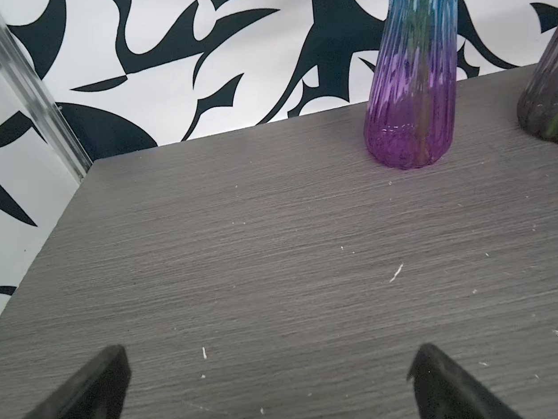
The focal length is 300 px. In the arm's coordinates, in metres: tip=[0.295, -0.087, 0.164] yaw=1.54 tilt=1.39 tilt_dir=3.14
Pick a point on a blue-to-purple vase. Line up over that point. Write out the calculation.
Blue-to-purple vase: pixel (412, 76)
Going straight down, the gripper lands: below the picture
Gap right in the picture: about 0.162 m
Gap up in the picture: about 0.287 m
Picture right, in the arm's axes = (cos(yaw), sin(yaw)) = (cos(1.54), sin(1.54)) = (0.031, 1.000)
Picture up, in the arm's axes = (-sin(yaw), cos(yaw)) = (-1.000, 0.031)
Move = gap right * picture right + gap up * picture up = 0.162 * (0.031, 1.000) + 0.287 * (-1.000, 0.031) = (-0.282, 0.171) m
New position = tip + move = (0.295, -0.087) + (-0.282, 0.171) = (0.013, 0.084) m
Length of the move = sqrt((-0.282)^2 + 0.171^2) = 0.330 m
Lined up before the move (within 0.02 m)? 0.330 >= 0.02, so no
